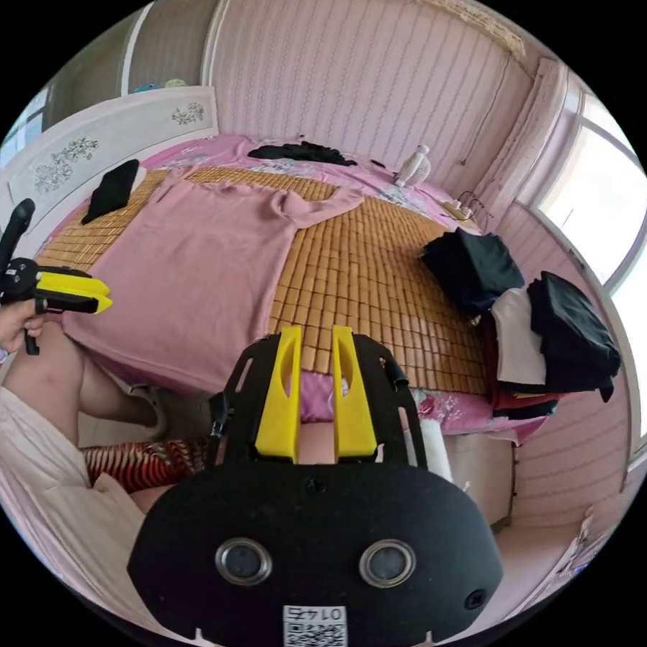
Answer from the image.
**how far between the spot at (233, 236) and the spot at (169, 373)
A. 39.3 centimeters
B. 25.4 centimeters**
A.

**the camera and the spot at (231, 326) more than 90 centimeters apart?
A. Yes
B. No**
B.

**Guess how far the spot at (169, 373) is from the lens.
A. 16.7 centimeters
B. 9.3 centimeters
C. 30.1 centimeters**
C.

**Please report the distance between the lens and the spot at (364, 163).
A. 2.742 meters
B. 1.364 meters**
B.

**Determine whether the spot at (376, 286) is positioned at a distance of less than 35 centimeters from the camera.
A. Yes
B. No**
B.

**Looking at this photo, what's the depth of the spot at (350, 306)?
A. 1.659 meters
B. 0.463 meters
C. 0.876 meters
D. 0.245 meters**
B.

